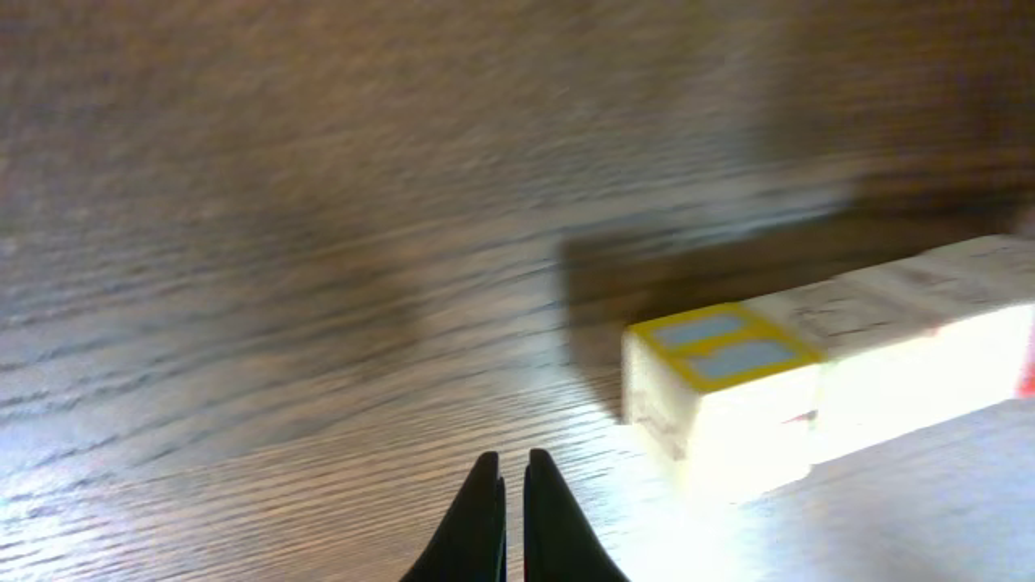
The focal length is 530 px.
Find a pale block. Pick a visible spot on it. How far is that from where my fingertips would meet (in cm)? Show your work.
Where the fingertips would meet: at (514, 477), depth ≈ 9.5 cm
Pale block: at (720, 374), depth ≈ 10.0 cm
Forward = object depth − fingertip depth = 10.0 − 9.5 = 0.5 cm
Right of the fingertips ≈ 3.9 cm
Down from the fingertips ≈ -1.8 cm
Distance = √(forward² + right² + down²) = √(0.5² + 3.9² + (-1.8)²) = 4.3 cm
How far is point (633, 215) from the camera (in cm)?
11.2
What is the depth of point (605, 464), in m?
0.14
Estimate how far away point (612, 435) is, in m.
0.13
